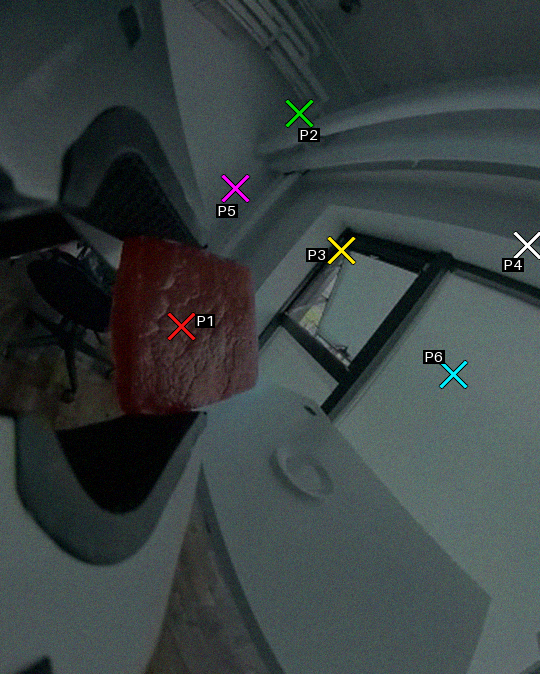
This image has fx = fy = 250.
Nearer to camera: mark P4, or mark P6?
Mark P4
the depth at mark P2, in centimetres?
205.8 cm
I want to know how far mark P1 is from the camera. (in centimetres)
11.1 cm
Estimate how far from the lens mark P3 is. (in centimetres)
182.3 cm
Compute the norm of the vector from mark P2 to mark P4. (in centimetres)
256.8 cm
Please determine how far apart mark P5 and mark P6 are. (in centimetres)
246.1 cm
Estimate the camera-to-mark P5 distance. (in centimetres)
232.0 cm
